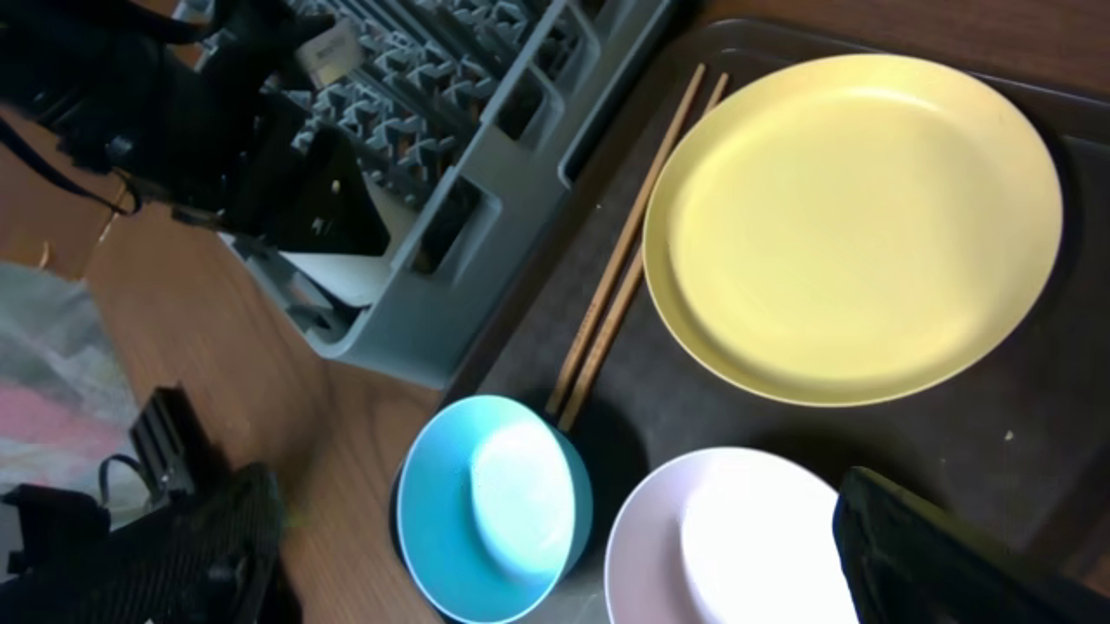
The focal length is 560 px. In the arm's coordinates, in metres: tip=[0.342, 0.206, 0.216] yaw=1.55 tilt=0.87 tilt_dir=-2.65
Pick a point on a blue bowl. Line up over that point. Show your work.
Blue bowl: pixel (495, 496)
Spot straight below the gripper: (767, 496)
Offset right in the picture ≈ -0.166 m
Offset up in the picture ≈ -0.003 m
Picture right, in the arm's axes = (cos(yaw), sin(yaw)) = (cos(1.55), sin(1.55)) = (0.021, 1.000)
Picture up, in the arm's axes = (-sin(yaw), cos(yaw)) = (-1.000, 0.021)
Move = offset right × picture right + offset up × picture up = -0.166 × (0.021, 1.000) + (-0.003) × (-1.000, 0.021) = (0.000, -0.166) m
Goal = tip + move = (0.342, 0.206) + (0.000, -0.166) = (0.342, 0.040) m
Distance to move = √(0.000² + (-0.166)²) = 0.166 m
Lined up before moving (within 0.02 m)? 0.166 ≥ 0.02, so no
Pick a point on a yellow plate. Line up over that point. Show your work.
Yellow plate: pixel (854, 226)
Spot straight below the gripper: (767, 496)
Offset right in the picture ≈ 0.053 m
Offset up in the picture ≈ 0.133 m
Picture right, in the arm's axes = (cos(yaw), sin(yaw)) = (cos(1.55), sin(1.55)) = (0.021, 1.000)
Picture up, in the arm's axes = (-sin(yaw), cos(yaw)) = (-1.000, 0.021)
Move = offset right × picture right + offset up × picture up = 0.053 × (0.021, 1.000) + 0.133 × (-1.000, 0.021) = (-0.132, 0.056) m
Goal = tip + move = (0.342, 0.206) + (-0.132, 0.056) = (0.210, 0.262) m
Distance to move = √((-0.132)² + 0.056²) = 0.143 m
Lined up before moving (within 0.02 m)? 0.143 ≥ 0.02, so no
